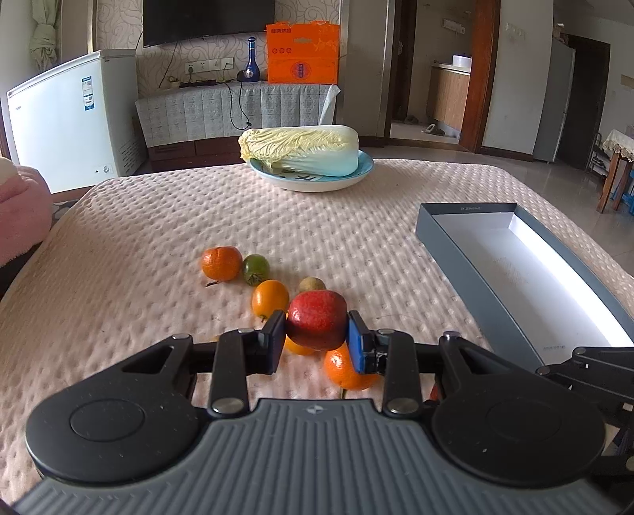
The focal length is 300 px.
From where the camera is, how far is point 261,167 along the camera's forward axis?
464 mm

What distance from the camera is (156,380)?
6.4 cm

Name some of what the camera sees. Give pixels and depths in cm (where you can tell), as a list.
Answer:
- white freezer (67, 119)
- blue bottle (251, 59): 158.3 cm
- green fruit (256, 269): 26.4 cm
- orange bag (302, 53): 139.0 cm
- napa cabbage (301, 152): 43.3 cm
- red apple (317, 324): 13.3 cm

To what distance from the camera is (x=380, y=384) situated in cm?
19.4

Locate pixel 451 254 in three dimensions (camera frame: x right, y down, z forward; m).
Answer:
(0.134, 0.006, 0.270)

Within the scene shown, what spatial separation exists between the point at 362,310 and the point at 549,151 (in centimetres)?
364.4

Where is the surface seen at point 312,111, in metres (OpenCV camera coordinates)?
(-0.024, -0.798, 1.601)

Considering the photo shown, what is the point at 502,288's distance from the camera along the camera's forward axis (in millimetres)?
267

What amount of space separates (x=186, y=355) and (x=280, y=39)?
5.618 feet

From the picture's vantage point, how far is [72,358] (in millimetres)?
178

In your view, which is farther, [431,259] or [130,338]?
[431,259]

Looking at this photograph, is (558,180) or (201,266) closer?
(201,266)

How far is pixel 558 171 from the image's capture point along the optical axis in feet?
8.029

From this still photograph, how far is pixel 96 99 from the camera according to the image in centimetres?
110.9

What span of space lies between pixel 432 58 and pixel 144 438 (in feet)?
12.756

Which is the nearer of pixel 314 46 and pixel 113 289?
pixel 113 289

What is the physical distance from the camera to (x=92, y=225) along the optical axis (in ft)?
1.131

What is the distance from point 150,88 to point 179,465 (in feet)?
7.574
